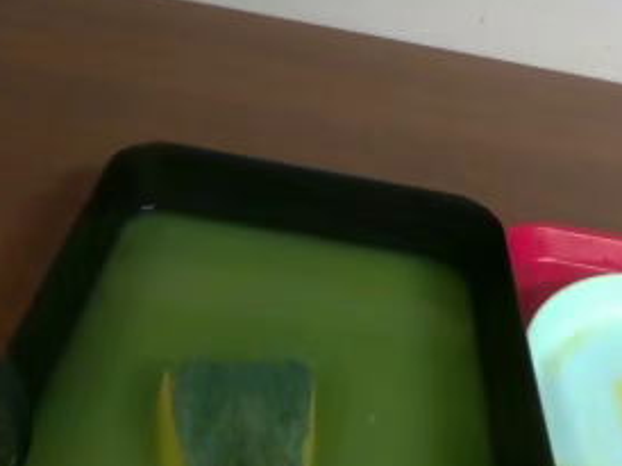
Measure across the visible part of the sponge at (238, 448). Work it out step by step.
True size: about 5.2 cm
Opposite edges: (160, 448), (312, 448)
Size in pixels = 312 - 160 = 152 px
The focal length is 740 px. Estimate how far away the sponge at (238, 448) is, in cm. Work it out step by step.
Depth = focal length * true size / size in pixels = 740 * 5.2 / 152 = 25.3 cm
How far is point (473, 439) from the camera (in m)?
0.294
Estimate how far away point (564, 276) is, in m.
0.404
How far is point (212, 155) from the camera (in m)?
0.358
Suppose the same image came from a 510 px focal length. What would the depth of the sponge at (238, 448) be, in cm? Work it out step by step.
Depth = focal length * true size / size in pixels = 510 * 5.2 / 152 = 17.4 cm
